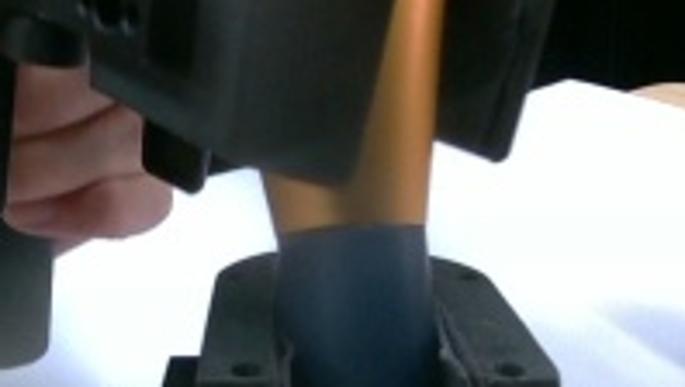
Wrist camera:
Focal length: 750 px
> From where this photo was taken, how far away is point (84, 336)?
13.8 in
> Which has the lower depth value, point (1, 350) or point (5, 129)?
point (5, 129)
> How much distance separates the camera from point (119, 43)?
3.1 in
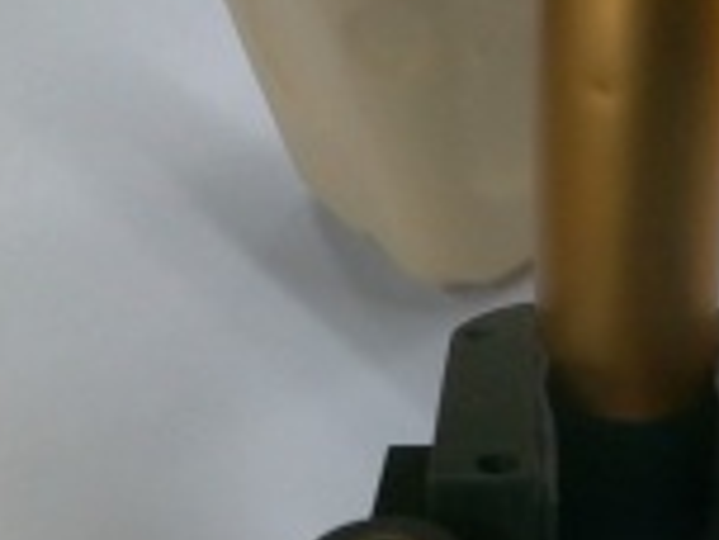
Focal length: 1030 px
> From where this photo was taken, how far away is point (418, 63)?
7.8 in
> Which has the lower depth value, point (579, 537) or point (447, 262)?
point (579, 537)
> How much distance separates the camera from point (574, 504)?
3.2 in
